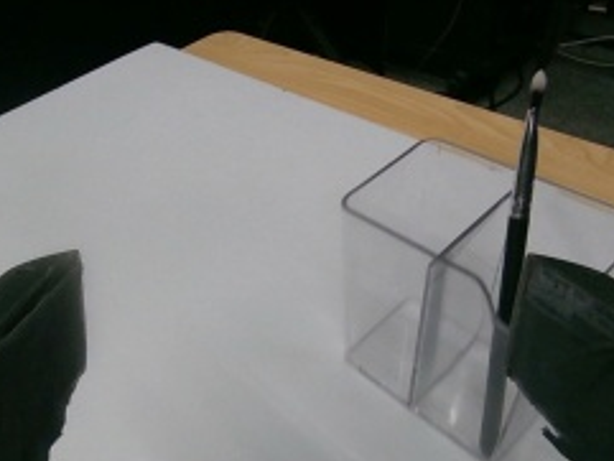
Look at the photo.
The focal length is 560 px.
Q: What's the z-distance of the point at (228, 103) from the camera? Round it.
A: around 50 centimetres
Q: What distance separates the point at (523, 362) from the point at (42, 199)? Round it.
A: around 39 centimetres
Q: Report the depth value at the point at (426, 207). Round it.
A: around 26 centimetres
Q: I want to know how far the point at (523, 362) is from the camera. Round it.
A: around 9 centimetres
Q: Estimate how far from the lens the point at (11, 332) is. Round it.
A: around 7 centimetres
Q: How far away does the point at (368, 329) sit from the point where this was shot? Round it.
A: around 25 centimetres
